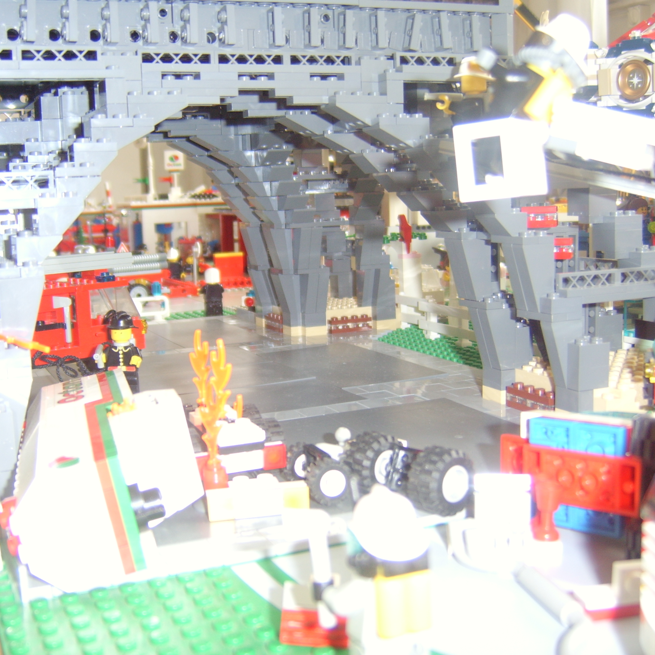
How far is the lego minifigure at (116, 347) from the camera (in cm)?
37.9
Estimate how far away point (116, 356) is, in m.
0.371
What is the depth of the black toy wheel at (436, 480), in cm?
24.5
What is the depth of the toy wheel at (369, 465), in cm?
26.6
